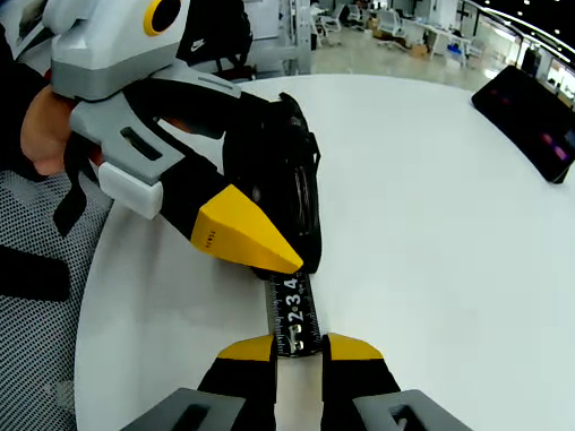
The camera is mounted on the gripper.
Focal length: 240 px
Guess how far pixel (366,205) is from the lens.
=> Looks like 0.188 m.
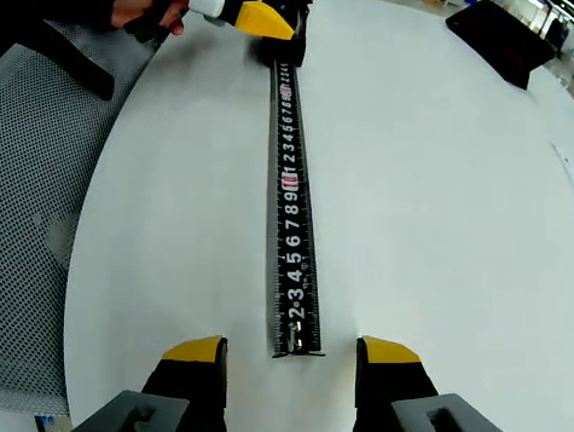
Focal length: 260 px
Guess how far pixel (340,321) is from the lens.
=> Looks like 0.136 m.
